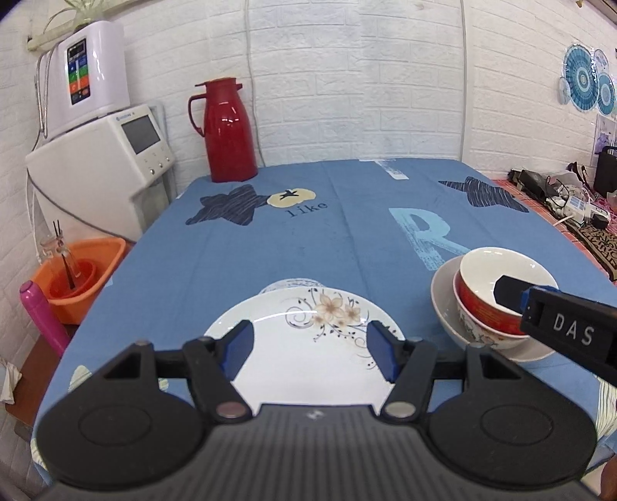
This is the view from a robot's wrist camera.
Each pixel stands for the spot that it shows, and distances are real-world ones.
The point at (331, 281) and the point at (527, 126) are one hundred four centimetres apart.
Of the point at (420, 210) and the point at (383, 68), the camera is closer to the point at (420, 210).
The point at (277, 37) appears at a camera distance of sixty-four centimetres.
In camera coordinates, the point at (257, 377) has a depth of twenty-five centimetres.
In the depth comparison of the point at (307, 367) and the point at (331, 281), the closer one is the point at (307, 367).
